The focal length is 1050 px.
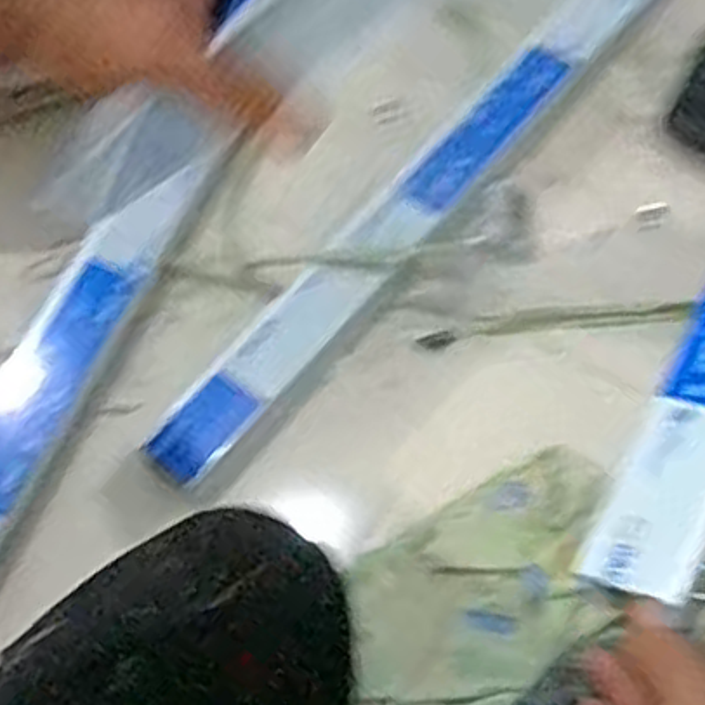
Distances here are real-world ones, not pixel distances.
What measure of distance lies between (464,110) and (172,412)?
41.5cm

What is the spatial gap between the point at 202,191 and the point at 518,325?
1.079 ft

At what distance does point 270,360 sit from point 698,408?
367mm

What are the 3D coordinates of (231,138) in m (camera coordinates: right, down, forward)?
(-0.115, -0.202, 1.008)

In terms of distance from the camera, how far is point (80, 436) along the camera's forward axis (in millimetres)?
872

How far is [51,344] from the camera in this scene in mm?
878

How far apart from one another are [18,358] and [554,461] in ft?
1.473

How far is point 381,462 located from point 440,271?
187mm

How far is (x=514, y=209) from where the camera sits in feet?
3.221

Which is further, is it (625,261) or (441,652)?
(625,261)

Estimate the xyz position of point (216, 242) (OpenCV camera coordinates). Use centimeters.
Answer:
(-13.2, -10.6, 102.3)

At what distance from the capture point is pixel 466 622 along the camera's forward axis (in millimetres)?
782

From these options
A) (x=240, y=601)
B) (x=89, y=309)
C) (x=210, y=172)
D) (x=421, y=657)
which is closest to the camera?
(x=240, y=601)

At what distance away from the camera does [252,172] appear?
103.8 centimetres

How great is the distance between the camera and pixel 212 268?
3.207 feet

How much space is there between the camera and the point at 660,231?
3.211 feet

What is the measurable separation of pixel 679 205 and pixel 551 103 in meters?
0.160

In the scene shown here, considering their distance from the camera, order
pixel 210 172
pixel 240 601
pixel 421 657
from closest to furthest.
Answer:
pixel 240 601 → pixel 421 657 → pixel 210 172

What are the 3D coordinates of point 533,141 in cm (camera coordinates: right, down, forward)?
(17.2, -20.0, 102.4)

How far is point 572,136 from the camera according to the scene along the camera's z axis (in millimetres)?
1033

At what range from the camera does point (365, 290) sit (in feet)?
3.035

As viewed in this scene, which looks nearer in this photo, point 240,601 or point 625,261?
point 240,601

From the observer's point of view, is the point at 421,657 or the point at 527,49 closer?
the point at 421,657
